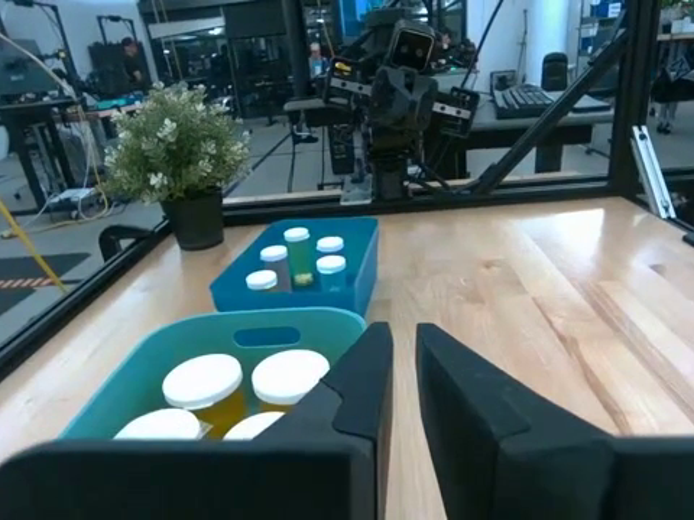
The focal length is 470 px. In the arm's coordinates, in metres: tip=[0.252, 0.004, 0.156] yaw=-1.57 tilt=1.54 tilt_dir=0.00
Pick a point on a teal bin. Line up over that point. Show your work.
Teal bin: at (250, 334)
Spot straight below the gripper: below the image
Offset right in the image ≈ -0.100 m
Offset up in the image ≈ 0.191 m
Image right, in the arm's axes = (cos(yaw), sin(yaw)) = (cos(-1.57), sin(-1.57)) = (0.001, -1.000)
Image up, in the arm's axes = (-sin(yaw), cos(yaw)) = (1.000, 0.001)
Move = offset right · image right + offset up · image up = -0.100 · (0.001, -1.000) + 0.191 · (1.000, 0.001) = (0.191, 0.100) m
New position = tip + move = (0.252, 0.004) + (0.191, 0.100) = (0.443, 0.104) m
Length of the move = √(0.191² + 0.100²) = 0.216 m
Lined up before moving (within 0.02 m)? 0.216 ≥ 0.02, so no
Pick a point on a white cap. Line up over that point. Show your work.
White cap: at (200, 383)
Spot straight below the gripper: below the image
Offset right in the image ≈ -0.114 m
Offset up in the image ≈ 0.128 m
Image right, in the arm's axes = (cos(yaw), sin(yaw)) = (cos(-1.57), sin(-1.57)) = (0.001, -1.000)
Image up, in the arm's axes = (-sin(yaw), cos(yaw)) = (1.000, 0.001)
Move = offset right · image right + offset up · image up = -0.114 · (0.001, -1.000) + 0.128 · (1.000, 0.001) = (0.128, 0.114) m
New position = tip + move = (0.252, 0.004) + (0.128, 0.114) = (0.380, 0.118) m
Length of the move = √(0.128² + 0.114²) = 0.171 m
Lined up before moving (within 0.02 m)? 0.171 ≥ 0.02, so no
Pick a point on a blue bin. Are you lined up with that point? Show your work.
Blue bin: at (234, 298)
Spot straight below the gripper: below the image
Offset right in the image ≈ -0.126 m
Offset up in the image ≈ 0.250 m
Image right, in the arm's axes = (cos(yaw), sin(yaw)) = (cos(-1.57), sin(-1.57)) = (0.001, -1.000)
Image up, in the arm's axes = (-sin(yaw), cos(yaw)) = (1.000, 0.001)
Move = offset right · image right + offset up · image up = -0.126 · (0.001, -1.000) + 0.250 · (1.000, 0.001) = (0.250, 0.126) m
New position = tip + move = (0.252, 0.004) + (0.250, 0.126) = (0.502, 0.130) m
Length of the move = √(0.250² + 0.126²) = 0.280 m
Lined up (within 0.02 m)? 0.280 ≥ 0.02, so no
